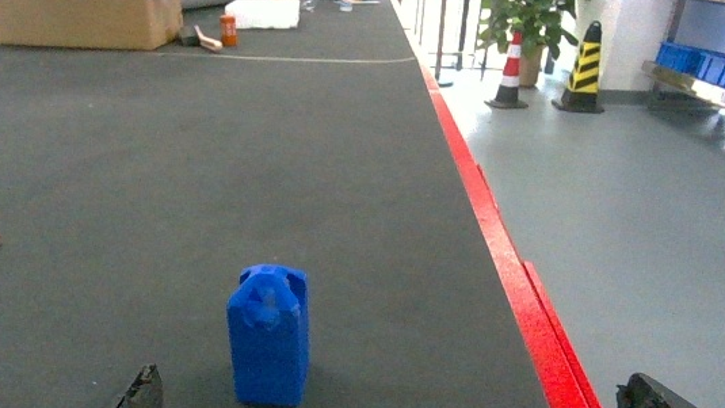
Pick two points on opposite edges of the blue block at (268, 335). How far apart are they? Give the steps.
True size ≈ 9.8 cm
Edges: (268, 264), (268, 405)
Size in pixels = 405 − 264 = 141 px
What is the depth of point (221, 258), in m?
0.543
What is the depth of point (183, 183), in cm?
71.2
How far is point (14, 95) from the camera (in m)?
1.063
